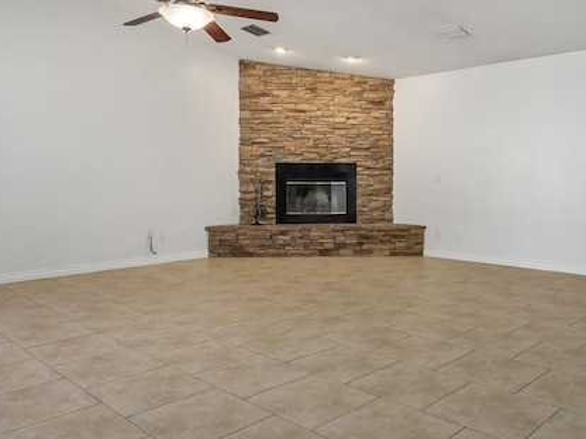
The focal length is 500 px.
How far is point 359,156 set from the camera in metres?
7.64

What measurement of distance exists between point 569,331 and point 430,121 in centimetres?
424

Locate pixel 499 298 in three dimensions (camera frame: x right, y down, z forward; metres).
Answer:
(1.95, 0.75, 4.62)

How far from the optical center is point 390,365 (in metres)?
3.07

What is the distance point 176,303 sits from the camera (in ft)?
15.5

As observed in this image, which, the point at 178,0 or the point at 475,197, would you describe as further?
the point at 475,197

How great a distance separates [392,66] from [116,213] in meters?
4.09

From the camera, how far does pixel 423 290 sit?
16.5 feet

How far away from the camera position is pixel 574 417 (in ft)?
7.62

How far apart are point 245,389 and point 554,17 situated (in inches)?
171

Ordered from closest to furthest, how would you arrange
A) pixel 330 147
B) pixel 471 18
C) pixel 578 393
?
pixel 578 393, pixel 471 18, pixel 330 147

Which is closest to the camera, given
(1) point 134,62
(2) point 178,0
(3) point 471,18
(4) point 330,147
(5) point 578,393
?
(5) point 578,393

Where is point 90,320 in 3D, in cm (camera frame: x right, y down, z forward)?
(-157, 78, 425)

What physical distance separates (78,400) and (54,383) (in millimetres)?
323

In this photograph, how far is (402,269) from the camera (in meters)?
6.21

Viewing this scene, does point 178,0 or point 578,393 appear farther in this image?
point 178,0

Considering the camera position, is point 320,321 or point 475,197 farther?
point 475,197

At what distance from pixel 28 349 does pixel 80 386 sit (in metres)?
0.87

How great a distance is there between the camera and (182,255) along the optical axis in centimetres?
709

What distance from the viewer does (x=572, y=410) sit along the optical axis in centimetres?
239

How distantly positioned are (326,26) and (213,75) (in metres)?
2.30

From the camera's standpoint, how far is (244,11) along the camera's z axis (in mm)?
3817

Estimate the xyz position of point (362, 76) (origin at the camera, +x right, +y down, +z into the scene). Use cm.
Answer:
(107, -219, 754)
